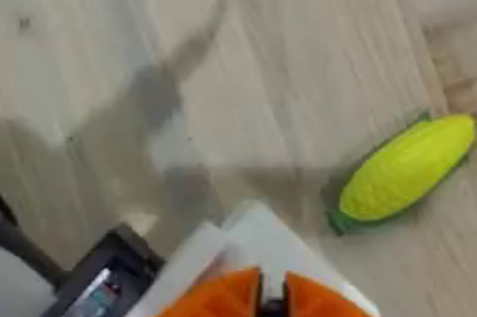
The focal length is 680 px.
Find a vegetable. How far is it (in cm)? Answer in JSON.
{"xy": [403, 171], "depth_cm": 34.1}
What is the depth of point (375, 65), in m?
0.366
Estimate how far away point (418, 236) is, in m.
0.377
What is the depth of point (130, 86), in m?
0.362
